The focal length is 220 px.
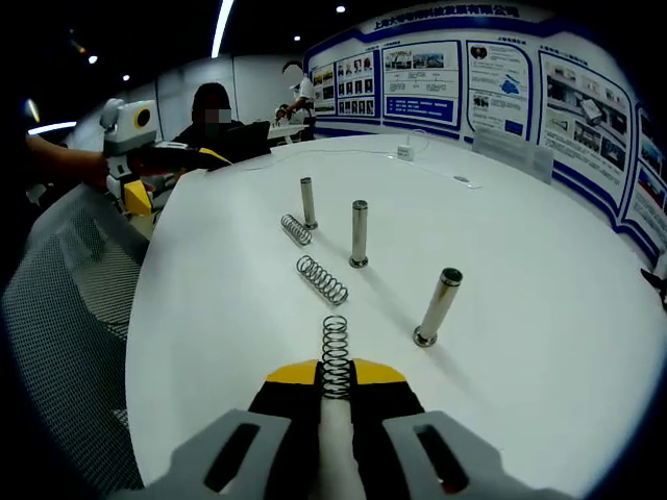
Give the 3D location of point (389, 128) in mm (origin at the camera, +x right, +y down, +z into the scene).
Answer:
(701, -1752, 2543)

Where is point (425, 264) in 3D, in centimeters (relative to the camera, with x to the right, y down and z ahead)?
(8.2, 0.6, 19.4)

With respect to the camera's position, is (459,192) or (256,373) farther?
(459,192)

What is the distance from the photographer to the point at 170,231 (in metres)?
0.272

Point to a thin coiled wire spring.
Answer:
(336, 350)

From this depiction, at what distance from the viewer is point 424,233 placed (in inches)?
9.22

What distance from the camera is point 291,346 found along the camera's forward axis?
133 millimetres

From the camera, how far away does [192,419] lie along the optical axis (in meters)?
0.084

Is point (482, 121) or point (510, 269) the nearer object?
point (510, 269)

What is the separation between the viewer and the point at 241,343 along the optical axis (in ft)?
0.439

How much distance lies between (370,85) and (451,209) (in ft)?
10.398

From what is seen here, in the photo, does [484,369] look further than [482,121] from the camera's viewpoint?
No

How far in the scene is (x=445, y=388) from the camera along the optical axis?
0.337 feet

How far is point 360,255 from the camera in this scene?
0.615ft

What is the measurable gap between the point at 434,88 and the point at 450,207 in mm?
2405

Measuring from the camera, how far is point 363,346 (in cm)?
13.2

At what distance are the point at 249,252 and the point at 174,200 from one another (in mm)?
363

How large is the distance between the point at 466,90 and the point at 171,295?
252.0 centimetres
